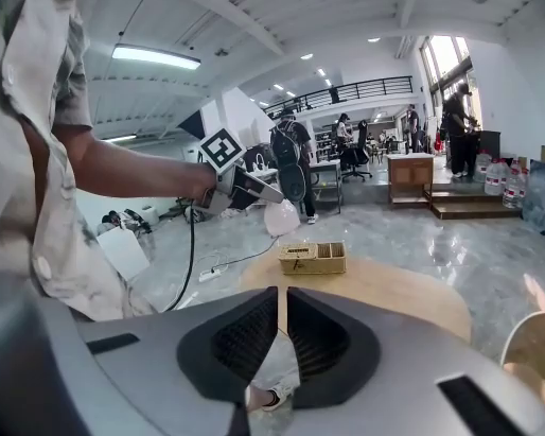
Prompt: Is the surface at (142, 233) nearer to the point the photo was taken from than the container at (282, 219)?
A) No
B) Yes
Response: A) No

Prompt: The surface at (222, 86) is how far from the camera?
A) 606 centimetres
B) 286 centimetres
Response: B) 286 centimetres

Prompt: Which of these two is further from the camera: the surface at (204, 177), the surface at (163, 138)?
A) the surface at (204, 177)
B) the surface at (163, 138)
Response: B) the surface at (163, 138)

Prompt: Please compare the surface at (416, 301) and the surface at (227, 278) and say which is nearer to the camera.
A) the surface at (416, 301)
B) the surface at (227, 278)
Response: A) the surface at (416, 301)

Prompt: Say whether the surface at (223, 240) is located less than 120 centimetres from the camera that shot this.
A) No
B) Yes
Response: A) No

Prompt: Using depth, how far is the surface at (142, 233) from the surface at (204, 177)?
A) 1591 centimetres
B) 1109 centimetres
C) 772 centimetres
D) 538 centimetres
Response: D) 538 centimetres

